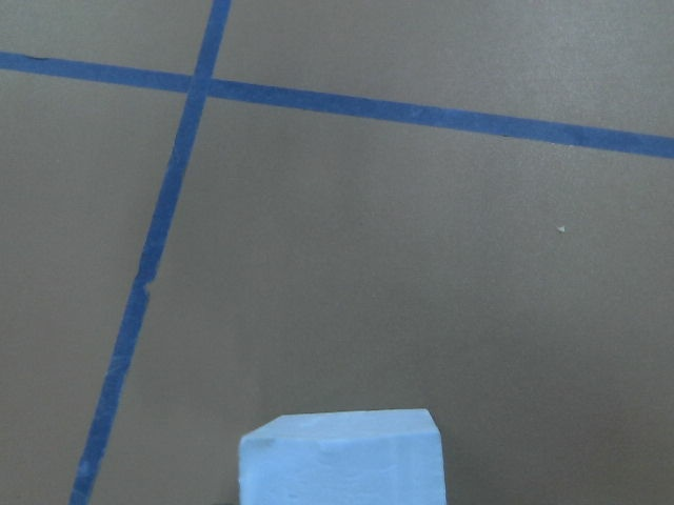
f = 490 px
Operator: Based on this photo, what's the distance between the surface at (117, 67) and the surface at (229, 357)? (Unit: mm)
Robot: Approximately 162mm
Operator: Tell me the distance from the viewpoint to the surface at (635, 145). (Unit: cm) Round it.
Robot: Approximately 22cm
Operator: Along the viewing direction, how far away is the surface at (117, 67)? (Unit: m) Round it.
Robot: Approximately 0.25m
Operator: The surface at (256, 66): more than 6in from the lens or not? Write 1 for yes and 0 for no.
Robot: 1
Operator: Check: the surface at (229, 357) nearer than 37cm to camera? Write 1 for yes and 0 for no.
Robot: 1
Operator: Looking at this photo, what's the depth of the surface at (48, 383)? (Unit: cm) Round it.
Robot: Approximately 22cm
